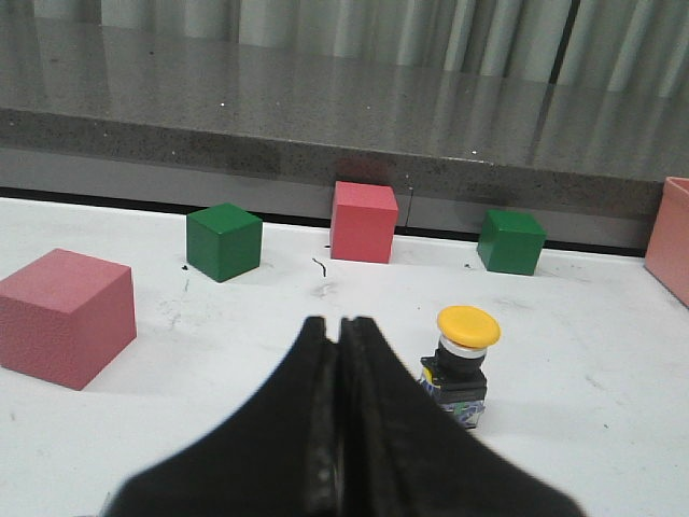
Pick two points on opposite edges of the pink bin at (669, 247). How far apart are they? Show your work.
Physical span ≈ 11.4 cm
Opposite edges: (667, 178), (667, 288)
Apparent span = 288 − 178 = 110 px
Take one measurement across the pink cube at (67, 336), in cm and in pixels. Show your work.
Physical span ≈ 9.0 cm
Opposite edges: (67, 251), (67, 386)
Apparent span = 386 − 251 = 135 px
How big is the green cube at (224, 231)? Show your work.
Physical span ≈ 7.2 cm
Opposite edges: (224, 204), (224, 280)
Apparent span = 280 − 204 = 76 px
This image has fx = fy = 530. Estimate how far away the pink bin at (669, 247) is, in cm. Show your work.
Distance = focal length × physical span ÷ apparent span = 530 × 11.4 ÷ 110 = 54.9 cm
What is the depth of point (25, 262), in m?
0.459
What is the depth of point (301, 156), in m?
0.553
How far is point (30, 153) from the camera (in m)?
0.549
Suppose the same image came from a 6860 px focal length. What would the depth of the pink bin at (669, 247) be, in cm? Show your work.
Distance = focal length × physical span ÷ apparent span = 6860 × 11.4 ÷ 110 = 710.9 cm
